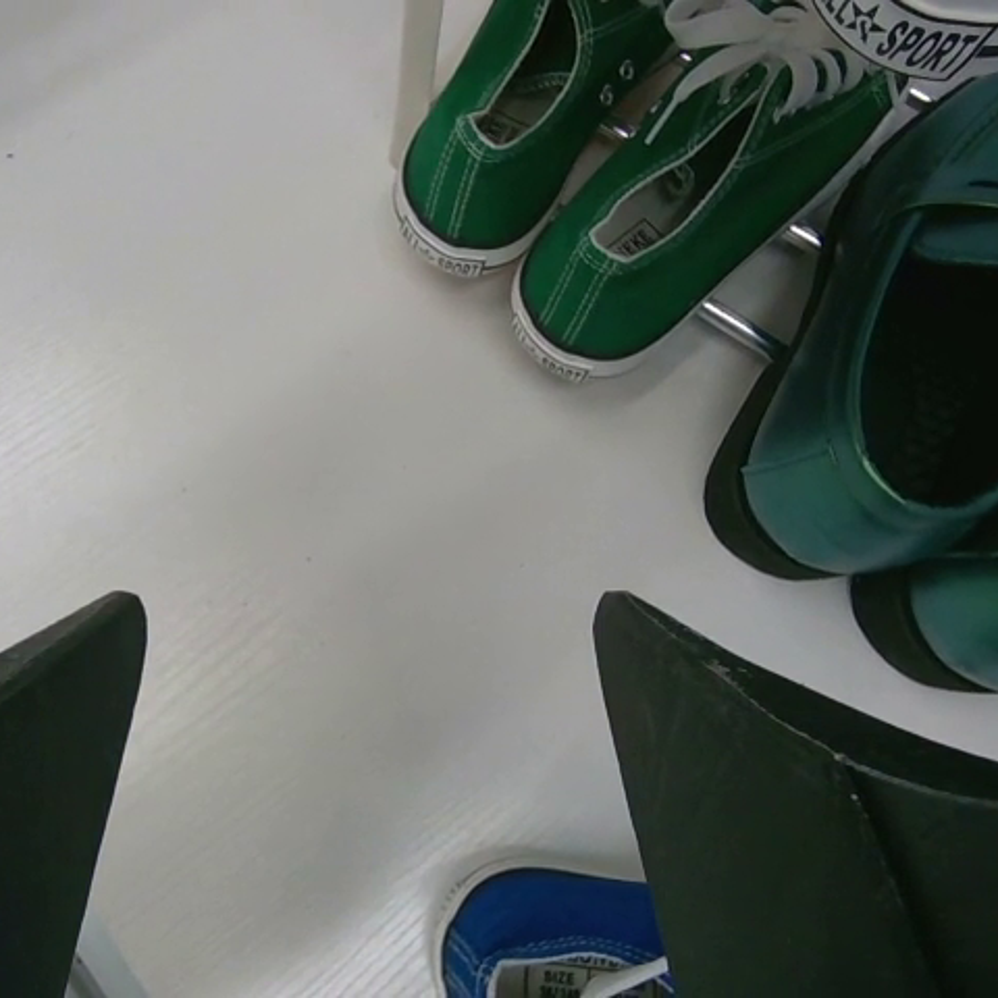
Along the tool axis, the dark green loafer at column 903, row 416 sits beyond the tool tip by 15 centimeters.
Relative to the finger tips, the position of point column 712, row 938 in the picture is lower.
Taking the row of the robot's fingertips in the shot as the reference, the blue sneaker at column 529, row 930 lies below it.
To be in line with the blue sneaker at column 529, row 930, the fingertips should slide 5 centimeters to the right.
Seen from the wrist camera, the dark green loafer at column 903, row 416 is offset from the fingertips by 21 centimeters to the right.
